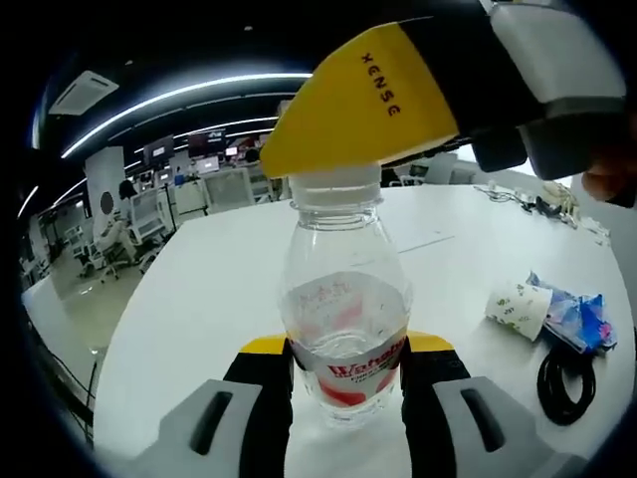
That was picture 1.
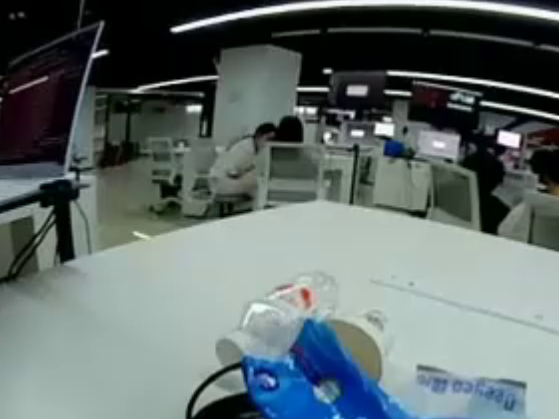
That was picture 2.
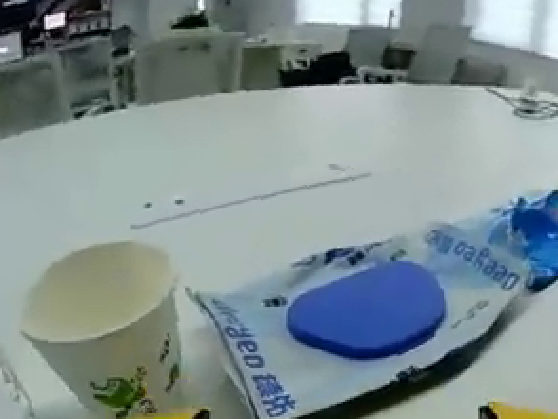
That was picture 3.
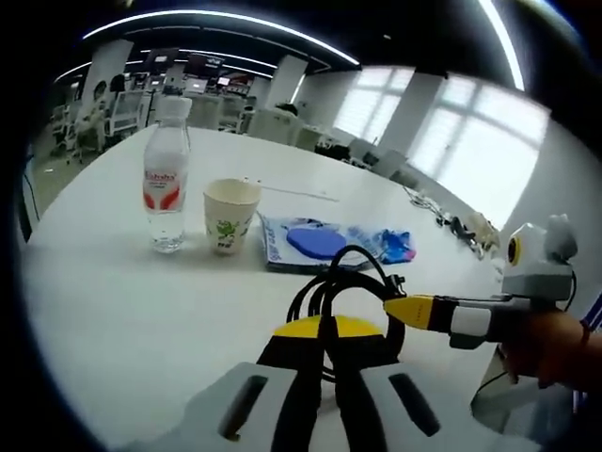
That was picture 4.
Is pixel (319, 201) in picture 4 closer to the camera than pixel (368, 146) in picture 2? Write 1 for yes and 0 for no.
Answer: 1
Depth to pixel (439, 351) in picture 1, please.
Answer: 3.1 in
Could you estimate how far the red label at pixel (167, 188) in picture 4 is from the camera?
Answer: 6.0 in
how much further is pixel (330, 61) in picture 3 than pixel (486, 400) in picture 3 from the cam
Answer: 93.2 in
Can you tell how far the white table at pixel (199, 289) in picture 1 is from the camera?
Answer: 11.7 in
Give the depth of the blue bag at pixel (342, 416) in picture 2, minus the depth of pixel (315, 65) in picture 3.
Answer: -92.0 in
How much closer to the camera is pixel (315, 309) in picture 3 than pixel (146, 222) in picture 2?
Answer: 156.5 in
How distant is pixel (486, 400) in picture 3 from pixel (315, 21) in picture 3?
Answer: 177.5 in
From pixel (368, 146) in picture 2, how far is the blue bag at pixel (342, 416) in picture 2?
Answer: 150.7 in
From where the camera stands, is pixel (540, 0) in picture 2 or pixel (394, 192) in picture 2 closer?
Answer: Pixel (540, 0) in picture 2
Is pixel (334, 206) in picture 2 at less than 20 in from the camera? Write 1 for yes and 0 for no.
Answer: 0
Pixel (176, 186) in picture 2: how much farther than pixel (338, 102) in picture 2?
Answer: 26.0 in
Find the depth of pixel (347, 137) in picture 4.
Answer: 149.6 in
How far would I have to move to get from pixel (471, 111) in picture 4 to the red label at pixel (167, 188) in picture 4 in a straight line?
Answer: 119.0 in
